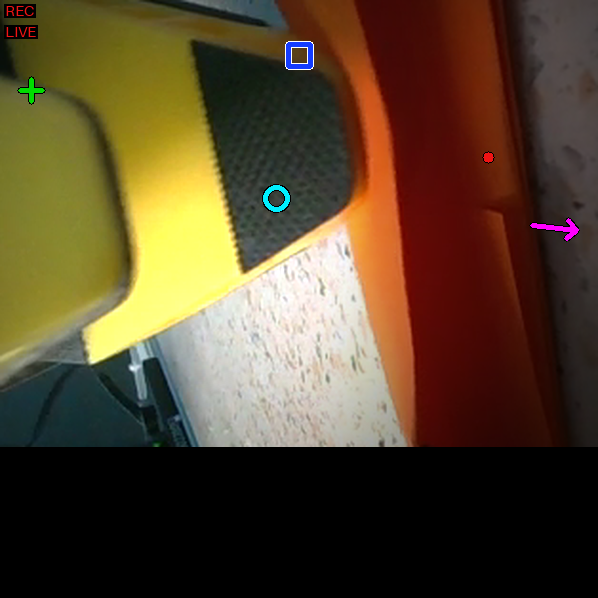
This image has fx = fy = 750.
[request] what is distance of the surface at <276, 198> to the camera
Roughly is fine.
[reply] about 9 centimeters
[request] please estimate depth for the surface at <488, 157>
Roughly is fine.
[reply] about 7 centimeters
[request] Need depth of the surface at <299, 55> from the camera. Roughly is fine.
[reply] about 9 centimeters
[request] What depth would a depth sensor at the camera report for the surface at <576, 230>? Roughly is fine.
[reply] about 7 centimeters
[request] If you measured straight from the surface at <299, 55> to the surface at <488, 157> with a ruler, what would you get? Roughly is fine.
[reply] about 3 centimeters
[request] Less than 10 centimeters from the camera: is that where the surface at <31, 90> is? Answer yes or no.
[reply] yes
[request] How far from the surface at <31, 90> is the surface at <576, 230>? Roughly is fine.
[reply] about 5 centimeters
